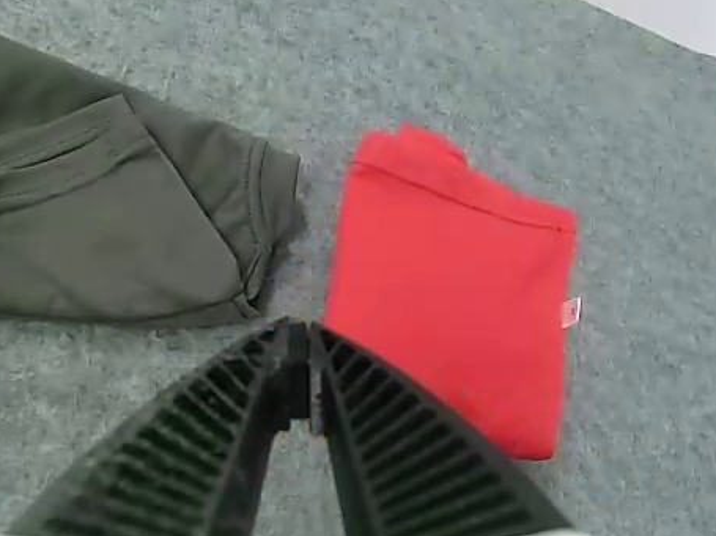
the folded red shirt at (447, 282) distance from viewpoint	0.406 metres
viewer distance to the spot at (627, 51)	0.619 metres
the spot at (608, 30) observed depth	0.617 metres
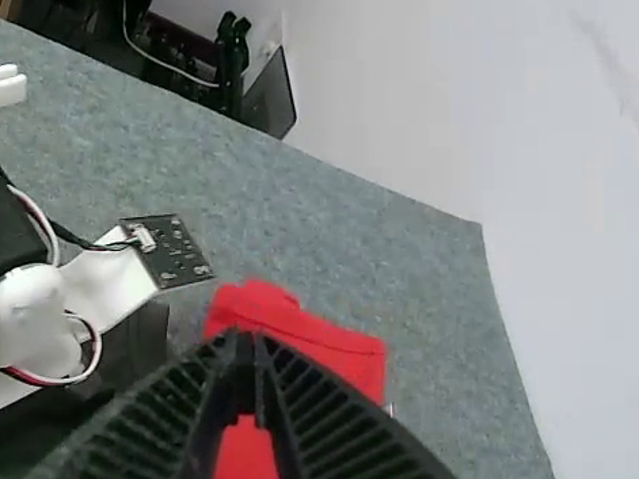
the spot at (258, 438) distance from viewpoint	0.403 metres
viewer distance to the spot at (193, 120)	0.600 metres
the spot at (560, 143) observed depth	0.710 metres
